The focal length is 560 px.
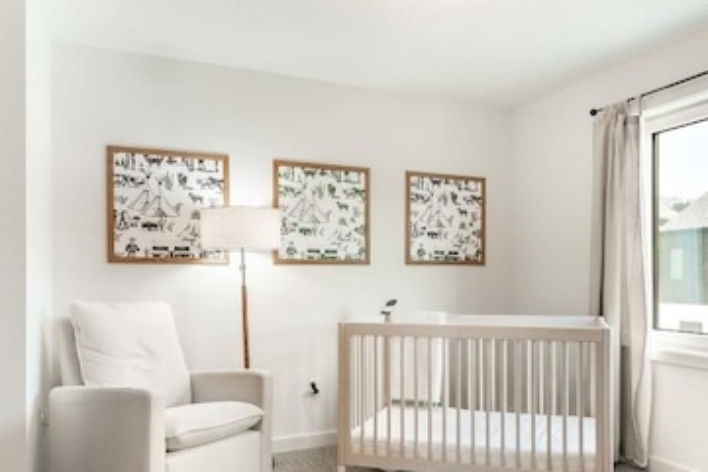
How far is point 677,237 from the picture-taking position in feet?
9.82

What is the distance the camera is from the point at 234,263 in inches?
138

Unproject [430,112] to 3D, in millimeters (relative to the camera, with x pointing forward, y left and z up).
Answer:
(4071, -569, 875)

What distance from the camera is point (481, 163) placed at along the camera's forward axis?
4198 millimetres

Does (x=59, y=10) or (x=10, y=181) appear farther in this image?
(x=59, y=10)

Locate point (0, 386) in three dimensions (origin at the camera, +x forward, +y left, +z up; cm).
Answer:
(230, 137, -60)

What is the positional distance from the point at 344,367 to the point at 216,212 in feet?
3.57

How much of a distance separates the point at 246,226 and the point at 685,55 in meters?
2.52

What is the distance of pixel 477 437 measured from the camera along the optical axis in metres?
2.67

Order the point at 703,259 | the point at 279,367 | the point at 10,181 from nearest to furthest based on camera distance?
the point at 10,181
the point at 703,259
the point at 279,367

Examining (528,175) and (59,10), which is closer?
(59,10)

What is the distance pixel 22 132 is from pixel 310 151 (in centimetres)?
170

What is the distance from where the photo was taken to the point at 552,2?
2.61 metres

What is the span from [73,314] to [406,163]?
2.27 m

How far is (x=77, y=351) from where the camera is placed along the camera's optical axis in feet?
9.23

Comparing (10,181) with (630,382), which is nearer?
(10,181)

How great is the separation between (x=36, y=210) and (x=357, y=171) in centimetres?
188

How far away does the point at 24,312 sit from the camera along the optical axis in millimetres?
2328

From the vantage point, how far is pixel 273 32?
3.03 meters

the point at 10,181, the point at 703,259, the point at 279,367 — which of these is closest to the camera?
the point at 10,181

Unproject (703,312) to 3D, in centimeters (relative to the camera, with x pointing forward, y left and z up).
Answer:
(281, -187, -41)

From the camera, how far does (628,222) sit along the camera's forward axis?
3.07m

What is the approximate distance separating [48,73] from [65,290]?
1140 mm
